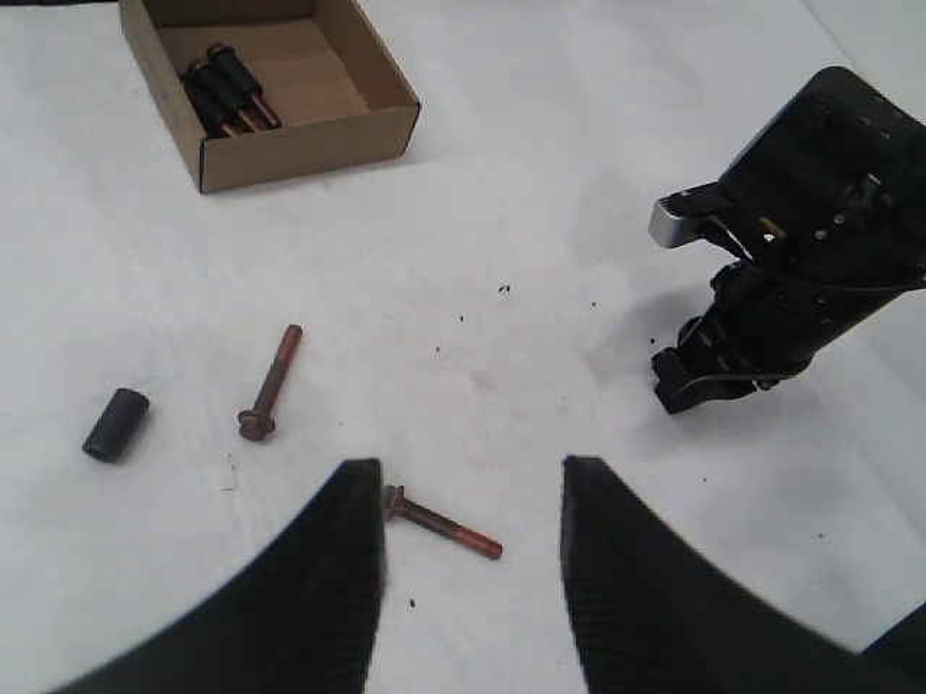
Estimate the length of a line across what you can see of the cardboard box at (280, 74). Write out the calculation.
True size ≈ 15.9 cm
Endpoints: (154, 98), (388, 54)
Size in the image = √((388 − 154)² + (98 − 54)²) = 238 px
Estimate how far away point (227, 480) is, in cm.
37.2
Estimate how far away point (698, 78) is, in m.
0.722
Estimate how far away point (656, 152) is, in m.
0.637
